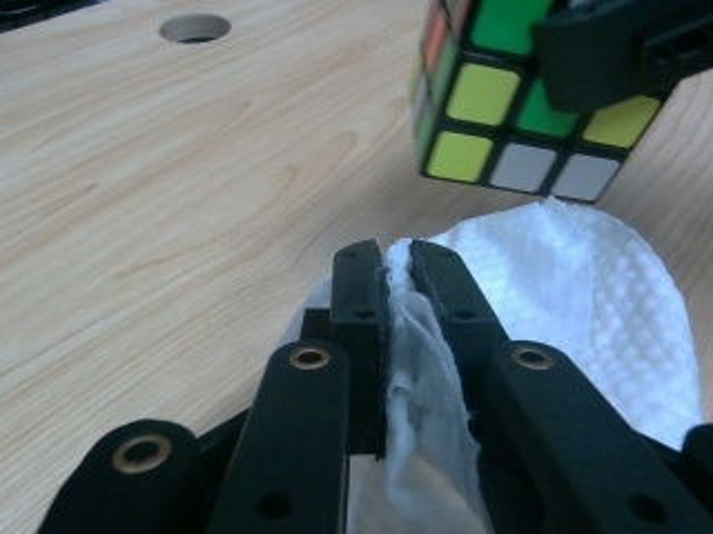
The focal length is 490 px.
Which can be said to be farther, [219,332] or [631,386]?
[219,332]

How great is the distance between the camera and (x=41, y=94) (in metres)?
0.277

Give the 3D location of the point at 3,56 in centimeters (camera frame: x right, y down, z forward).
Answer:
(-22.6, -13.5, 30.3)

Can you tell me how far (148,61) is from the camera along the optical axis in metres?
0.306

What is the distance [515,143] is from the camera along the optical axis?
130mm

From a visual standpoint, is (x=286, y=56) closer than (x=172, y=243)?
No

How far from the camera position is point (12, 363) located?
164 mm

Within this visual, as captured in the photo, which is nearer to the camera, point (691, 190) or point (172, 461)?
point (172, 461)

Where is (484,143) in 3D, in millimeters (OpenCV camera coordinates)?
(34, -33, 131)

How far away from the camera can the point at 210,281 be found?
0.191 m

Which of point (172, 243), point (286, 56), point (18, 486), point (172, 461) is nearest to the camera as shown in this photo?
point (172, 461)

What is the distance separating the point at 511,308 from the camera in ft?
0.444

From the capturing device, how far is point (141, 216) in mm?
214

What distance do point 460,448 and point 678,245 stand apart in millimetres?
195

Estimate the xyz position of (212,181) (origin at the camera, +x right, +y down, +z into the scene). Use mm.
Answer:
(-69, -41, 232)

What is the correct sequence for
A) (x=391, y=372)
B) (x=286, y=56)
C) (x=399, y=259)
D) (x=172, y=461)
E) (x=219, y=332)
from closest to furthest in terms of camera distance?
1. (x=172, y=461)
2. (x=391, y=372)
3. (x=399, y=259)
4. (x=219, y=332)
5. (x=286, y=56)

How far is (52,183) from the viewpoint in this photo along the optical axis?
22.6 cm

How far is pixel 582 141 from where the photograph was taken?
129 mm

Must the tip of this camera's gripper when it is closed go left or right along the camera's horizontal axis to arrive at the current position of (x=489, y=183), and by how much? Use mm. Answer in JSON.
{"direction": "right", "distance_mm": 31}

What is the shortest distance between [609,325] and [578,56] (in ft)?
0.234

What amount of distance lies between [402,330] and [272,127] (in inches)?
8.05

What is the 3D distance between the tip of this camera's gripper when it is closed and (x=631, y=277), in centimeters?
7.4

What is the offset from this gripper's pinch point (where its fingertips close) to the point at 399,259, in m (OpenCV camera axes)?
(0.002, -0.009, -0.006)

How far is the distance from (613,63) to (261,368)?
13.4 centimetres

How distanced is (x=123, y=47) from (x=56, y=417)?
26.1 cm

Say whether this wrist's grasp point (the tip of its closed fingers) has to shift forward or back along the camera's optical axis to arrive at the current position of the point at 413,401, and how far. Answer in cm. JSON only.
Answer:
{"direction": "back", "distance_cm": 3.3}

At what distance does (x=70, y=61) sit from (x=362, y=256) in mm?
301
